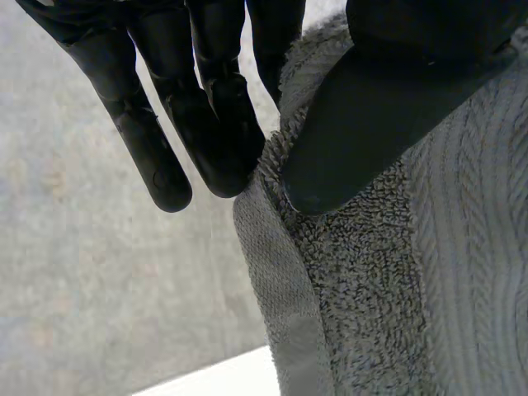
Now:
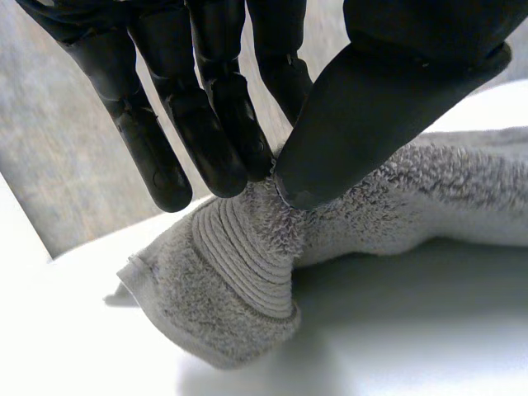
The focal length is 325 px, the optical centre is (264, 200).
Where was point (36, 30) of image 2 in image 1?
out of view
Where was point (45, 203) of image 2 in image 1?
out of view
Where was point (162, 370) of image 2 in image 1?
out of view
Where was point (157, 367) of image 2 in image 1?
out of view
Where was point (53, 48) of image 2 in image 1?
out of view
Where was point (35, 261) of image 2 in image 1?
out of view
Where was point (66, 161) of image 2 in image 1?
out of view
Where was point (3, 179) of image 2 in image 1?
out of view
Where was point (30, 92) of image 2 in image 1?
out of view
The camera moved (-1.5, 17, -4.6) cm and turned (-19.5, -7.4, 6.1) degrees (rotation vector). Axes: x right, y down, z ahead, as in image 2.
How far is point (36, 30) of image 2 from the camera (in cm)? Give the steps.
In image 1: out of view, so can't triangulate
Depth by eye ≈ 60.3 cm
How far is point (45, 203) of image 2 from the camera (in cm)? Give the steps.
In image 1: out of view, so can't triangulate
Depth by eye ≈ 67.3 cm
